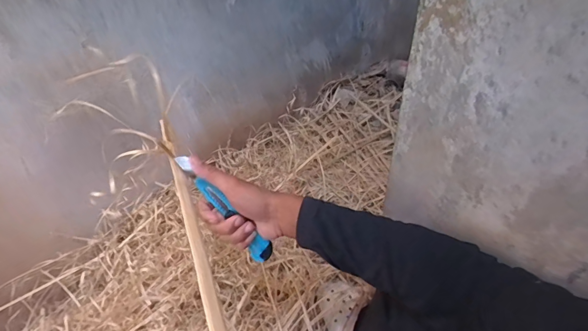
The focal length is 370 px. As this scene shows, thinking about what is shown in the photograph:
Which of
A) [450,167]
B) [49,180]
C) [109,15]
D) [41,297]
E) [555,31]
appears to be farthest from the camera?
[41,297]

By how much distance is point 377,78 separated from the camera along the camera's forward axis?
51.78 inches

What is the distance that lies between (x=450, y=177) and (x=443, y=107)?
88mm

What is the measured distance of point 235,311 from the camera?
0.790 meters

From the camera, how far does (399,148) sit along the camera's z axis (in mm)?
442

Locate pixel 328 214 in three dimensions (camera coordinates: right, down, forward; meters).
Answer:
(0.039, 0.056, 0.426)

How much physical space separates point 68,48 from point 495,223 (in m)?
0.731

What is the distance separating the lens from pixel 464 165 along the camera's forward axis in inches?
15.16

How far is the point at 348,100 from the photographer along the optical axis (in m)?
1.235

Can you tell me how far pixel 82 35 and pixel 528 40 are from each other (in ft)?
2.297

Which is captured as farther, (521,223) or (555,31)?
(521,223)

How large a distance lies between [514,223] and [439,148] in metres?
0.106

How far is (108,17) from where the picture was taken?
2.242 ft

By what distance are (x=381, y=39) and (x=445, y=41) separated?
105.9 centimetres

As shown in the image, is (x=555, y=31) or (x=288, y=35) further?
(x=288, y=35)

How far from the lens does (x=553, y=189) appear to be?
323 millimetres

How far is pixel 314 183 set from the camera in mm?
1036

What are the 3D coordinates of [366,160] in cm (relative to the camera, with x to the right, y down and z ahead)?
(21.4, -1.3, 109.4)

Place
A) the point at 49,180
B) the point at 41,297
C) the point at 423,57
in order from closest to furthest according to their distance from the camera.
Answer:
the point at 423,57 → the point at 49,180 → the point at 41,297

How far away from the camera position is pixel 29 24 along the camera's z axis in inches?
23.87

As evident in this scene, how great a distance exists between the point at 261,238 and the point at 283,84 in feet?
2.375

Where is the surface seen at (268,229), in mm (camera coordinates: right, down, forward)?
(-31, 78, 450)

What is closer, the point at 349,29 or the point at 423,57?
the point at 423,57
